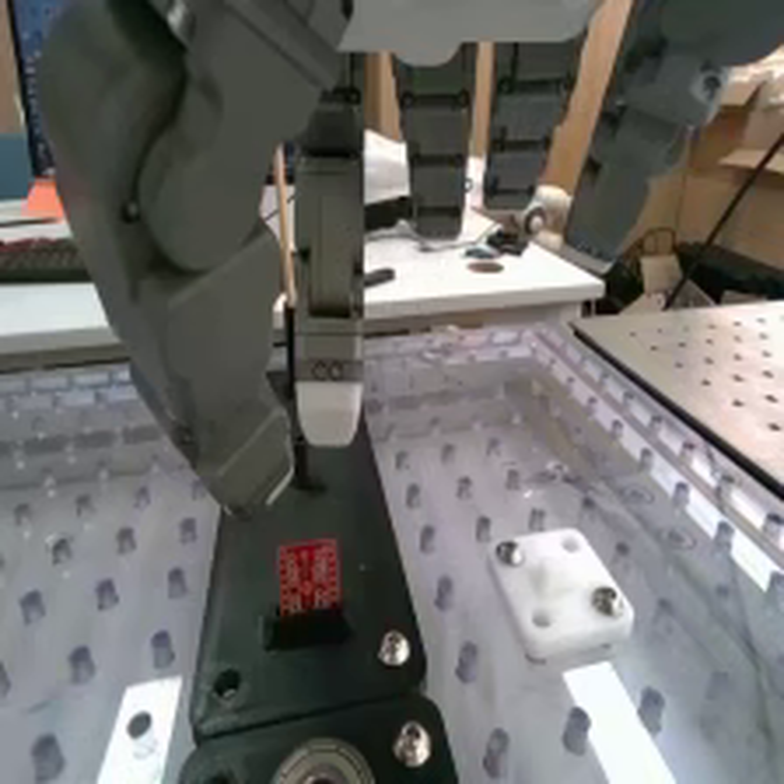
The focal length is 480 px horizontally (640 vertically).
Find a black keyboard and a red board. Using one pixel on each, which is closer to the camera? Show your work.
Black keyboard: at (22, 260), depth ≈ 77.3 cm
Red board: at (309, 572), depth ≈ 15.3 cm
Compare the depths: 15.3 < 77.3
Closer: red board
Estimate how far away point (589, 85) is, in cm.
255.9
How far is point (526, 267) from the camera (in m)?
0.785
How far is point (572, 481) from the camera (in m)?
0.230
